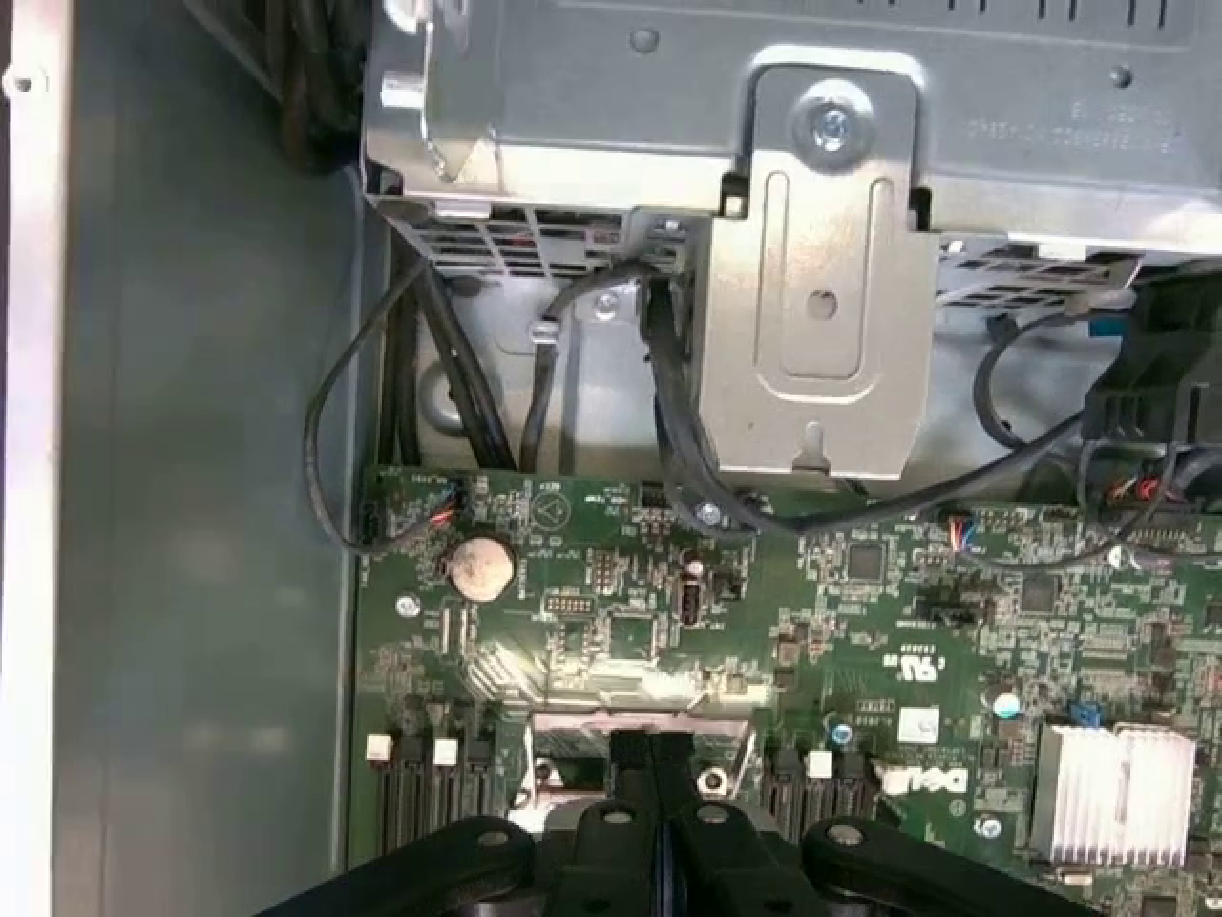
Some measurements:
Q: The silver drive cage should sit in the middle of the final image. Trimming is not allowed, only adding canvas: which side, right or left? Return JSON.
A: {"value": "right"}
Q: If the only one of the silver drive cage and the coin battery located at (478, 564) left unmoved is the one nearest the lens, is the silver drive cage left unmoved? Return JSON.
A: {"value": "yes"}
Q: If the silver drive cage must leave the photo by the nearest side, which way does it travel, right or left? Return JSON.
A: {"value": "right"}
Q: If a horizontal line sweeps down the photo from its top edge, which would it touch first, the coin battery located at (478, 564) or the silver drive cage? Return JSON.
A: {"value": "the silver drive cage"}
